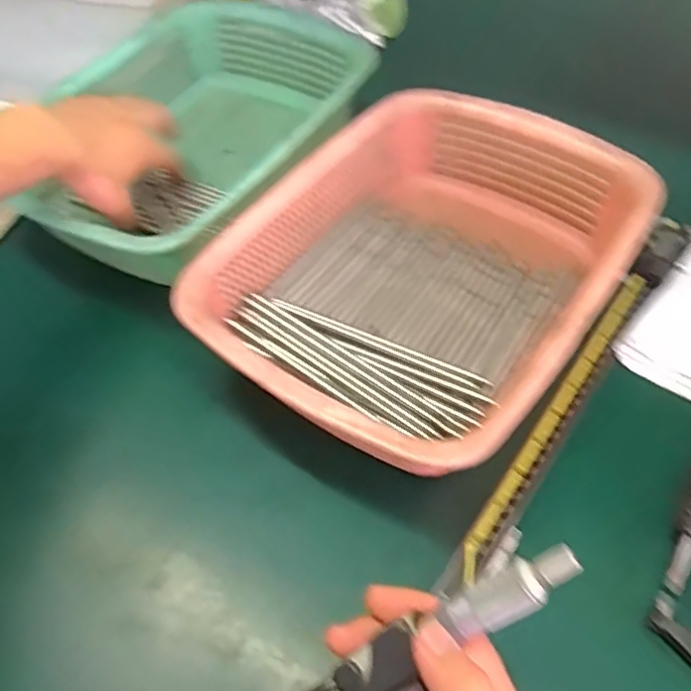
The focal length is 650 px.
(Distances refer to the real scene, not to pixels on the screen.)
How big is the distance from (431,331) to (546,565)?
8.62 inches

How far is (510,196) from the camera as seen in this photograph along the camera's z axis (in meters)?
0.52

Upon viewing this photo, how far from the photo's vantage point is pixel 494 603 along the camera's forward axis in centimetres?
25.7

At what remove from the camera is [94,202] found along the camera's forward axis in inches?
18.38

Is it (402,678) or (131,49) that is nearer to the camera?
(402,678)

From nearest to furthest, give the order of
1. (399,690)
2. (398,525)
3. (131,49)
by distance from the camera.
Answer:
(399,690) < (398,525) < (131,49)

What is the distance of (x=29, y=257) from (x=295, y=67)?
0.985 feet

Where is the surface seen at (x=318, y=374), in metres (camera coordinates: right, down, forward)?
(-0.017, 0.018, 0.407)

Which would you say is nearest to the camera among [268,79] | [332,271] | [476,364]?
[476,364]

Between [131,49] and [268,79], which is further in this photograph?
[268,79]

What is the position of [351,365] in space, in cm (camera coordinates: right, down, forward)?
(0.4, 1.3, 41.5)

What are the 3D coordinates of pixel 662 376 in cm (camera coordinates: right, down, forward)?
(21.1, 2.1, 43.3)

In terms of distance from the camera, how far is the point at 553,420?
411 millimetres

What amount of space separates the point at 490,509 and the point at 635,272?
219mm

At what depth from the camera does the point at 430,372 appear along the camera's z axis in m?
0.41

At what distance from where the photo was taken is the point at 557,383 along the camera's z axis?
0.43 m

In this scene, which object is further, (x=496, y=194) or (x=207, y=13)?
(x=207, y=13)

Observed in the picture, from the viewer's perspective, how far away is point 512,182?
20.29 inches

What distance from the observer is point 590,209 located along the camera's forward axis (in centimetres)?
49.1

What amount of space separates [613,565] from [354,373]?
224 mm

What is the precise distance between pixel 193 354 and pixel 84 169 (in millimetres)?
145

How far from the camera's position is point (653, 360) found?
439mm

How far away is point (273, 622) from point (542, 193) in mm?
367
